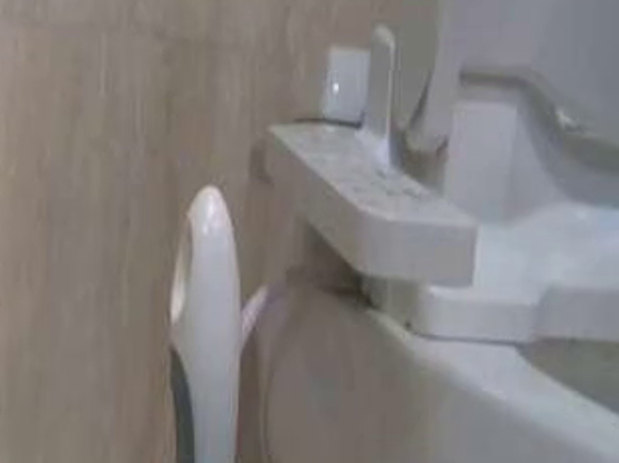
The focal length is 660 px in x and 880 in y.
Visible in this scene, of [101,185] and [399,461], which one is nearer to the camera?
[399,461]

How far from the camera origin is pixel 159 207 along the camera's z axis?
0.803 meters

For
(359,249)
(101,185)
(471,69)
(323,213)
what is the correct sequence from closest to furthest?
(359,249), (323,213), (471,69), (101,185)

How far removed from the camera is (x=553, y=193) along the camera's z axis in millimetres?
573

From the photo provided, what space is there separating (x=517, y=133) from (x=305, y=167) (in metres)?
0.183

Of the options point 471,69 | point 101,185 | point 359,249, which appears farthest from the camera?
point 101,185

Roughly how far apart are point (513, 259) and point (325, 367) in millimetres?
161

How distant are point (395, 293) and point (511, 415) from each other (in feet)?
0.501

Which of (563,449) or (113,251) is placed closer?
(563,449)

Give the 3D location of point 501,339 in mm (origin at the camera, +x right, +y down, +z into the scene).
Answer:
(132, 58, 488)

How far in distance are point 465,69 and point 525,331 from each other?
153 millimetres

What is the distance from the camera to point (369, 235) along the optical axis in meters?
0.347

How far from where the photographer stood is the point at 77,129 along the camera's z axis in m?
0.759

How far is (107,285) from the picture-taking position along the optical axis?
2.601 ft

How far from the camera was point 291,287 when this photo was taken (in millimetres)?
610

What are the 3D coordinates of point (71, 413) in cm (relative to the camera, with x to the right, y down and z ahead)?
(-30.9, 17.7, 79.2)

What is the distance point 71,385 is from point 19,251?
0.479 feet

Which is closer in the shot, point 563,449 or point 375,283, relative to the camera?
point 563,449

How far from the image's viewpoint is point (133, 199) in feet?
2.600

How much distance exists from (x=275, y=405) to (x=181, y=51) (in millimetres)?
349

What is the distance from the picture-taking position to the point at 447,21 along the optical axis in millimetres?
511

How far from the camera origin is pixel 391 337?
49.2cm

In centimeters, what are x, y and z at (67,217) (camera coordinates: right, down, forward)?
(-30.1, -1.5, 76.9)
